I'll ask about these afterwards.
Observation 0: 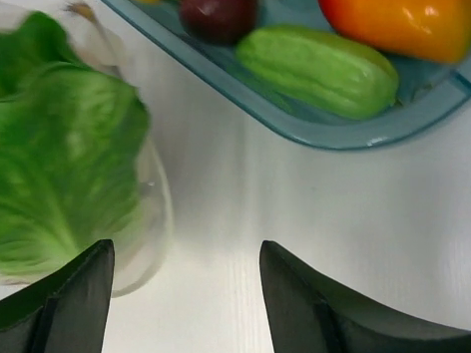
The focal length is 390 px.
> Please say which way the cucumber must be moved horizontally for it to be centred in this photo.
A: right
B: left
B
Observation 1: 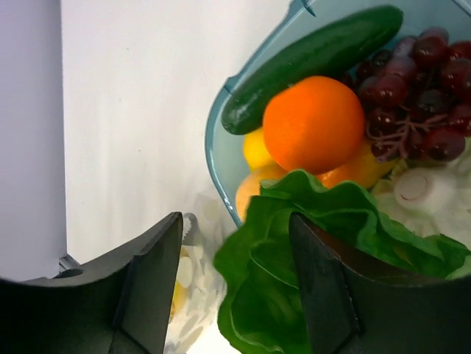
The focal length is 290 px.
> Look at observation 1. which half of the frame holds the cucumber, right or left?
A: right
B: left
A
